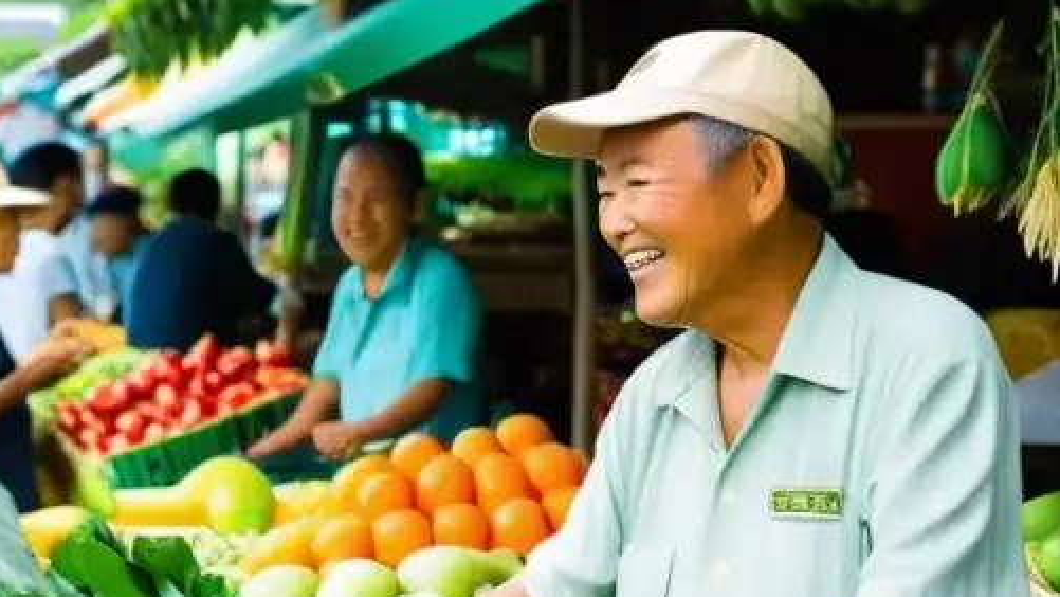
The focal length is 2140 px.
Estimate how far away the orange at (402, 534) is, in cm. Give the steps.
Edges: (371, 537), (433, 537)
Real size ~ 12.8 cm
Apparent size = 433 - 371 = 62 px
Depth = focal length * real size / apparent size = 2140 * 12.8 / 62 = 441.8 cm
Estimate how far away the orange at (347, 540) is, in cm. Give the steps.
Edges: (311, 545), (372, 533)
Real size ~ 12.9 cm
Apparent size = sqrt((372 - 311)**2 + (545 - 533)**2) = 62 px
Depth = focal length * real size / apparent size = 2140 * 12.9 / 62 = 445.3 cm
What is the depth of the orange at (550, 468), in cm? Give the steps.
Edges: (525, 473), (583, 460)
Real size ~ 13.5 cm
Apparent size = sqrt((583 - 525)**2 + (473 - 460)**2) = 59 px
Depth = focal length * real size / apparent size = 2140 * 13.5 / 59 = 489.7 cm
